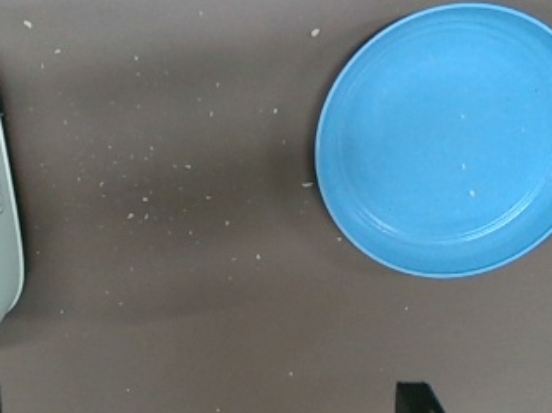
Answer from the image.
Would the blue plate near (461, 126) be on the left or right hand side of a person looking over the camera's shoulder?
Right
Would the blue plate near (461, 126) be left of centre in a horizontally flipped copy of this image?
Yes
